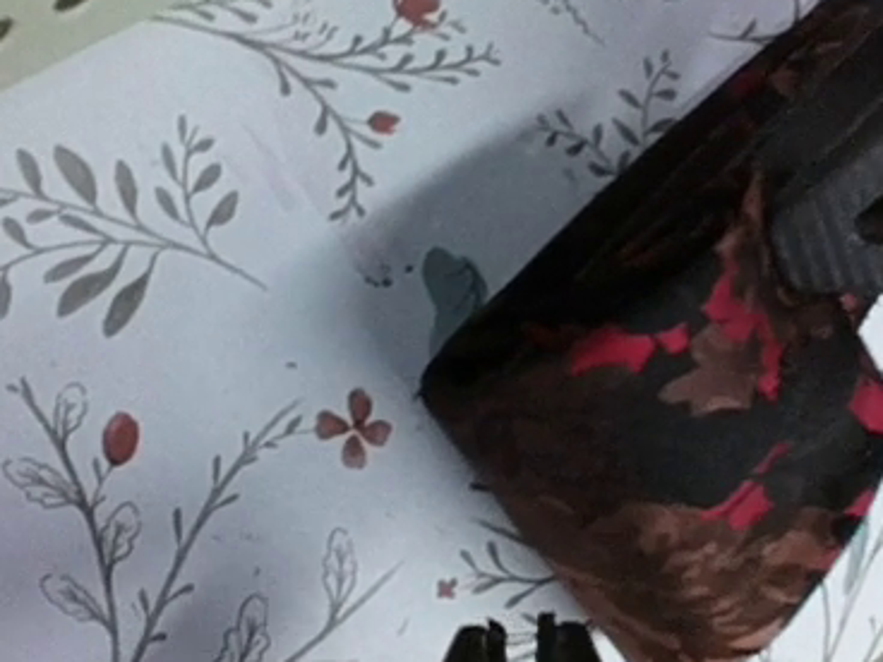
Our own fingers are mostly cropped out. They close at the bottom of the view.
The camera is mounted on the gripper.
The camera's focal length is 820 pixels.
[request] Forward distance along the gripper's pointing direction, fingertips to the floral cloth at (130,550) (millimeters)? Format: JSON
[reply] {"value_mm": 14}
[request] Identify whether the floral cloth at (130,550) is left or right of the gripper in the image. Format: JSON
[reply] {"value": "left"}
